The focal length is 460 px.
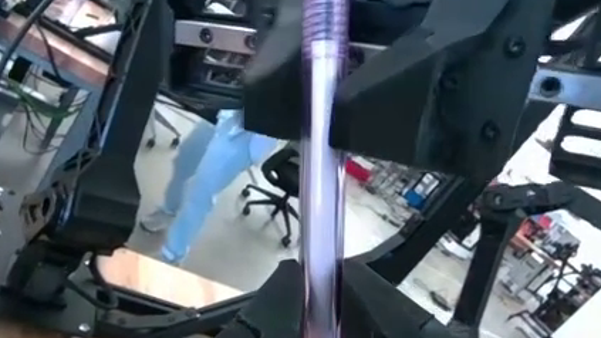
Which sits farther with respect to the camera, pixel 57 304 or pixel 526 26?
pixel 57 304

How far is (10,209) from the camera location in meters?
0.514

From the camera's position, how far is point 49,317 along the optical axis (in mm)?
428

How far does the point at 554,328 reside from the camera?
3.728 meters

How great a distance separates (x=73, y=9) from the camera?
151.8 cm

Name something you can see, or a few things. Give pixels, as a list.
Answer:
- clear purple pen (324, 188)

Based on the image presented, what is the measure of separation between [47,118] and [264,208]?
5.908 feet

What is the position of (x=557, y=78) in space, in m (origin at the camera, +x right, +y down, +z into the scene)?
(0.092, -0.032, 0.170)

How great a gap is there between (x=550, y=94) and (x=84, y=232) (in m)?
0.378

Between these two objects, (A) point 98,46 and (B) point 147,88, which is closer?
(B) point 147,88

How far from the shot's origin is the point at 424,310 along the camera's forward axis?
78 millimetres

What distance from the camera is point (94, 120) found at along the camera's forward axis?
1.378ft

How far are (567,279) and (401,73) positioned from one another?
436.9cm

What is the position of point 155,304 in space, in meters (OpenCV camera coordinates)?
(-0.178, 0.166, 0.544)

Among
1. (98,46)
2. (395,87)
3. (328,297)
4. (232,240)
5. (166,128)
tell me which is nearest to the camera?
(328,297)

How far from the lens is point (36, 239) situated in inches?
16.31

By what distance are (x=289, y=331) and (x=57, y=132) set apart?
2.664m

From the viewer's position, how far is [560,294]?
148.90 inches
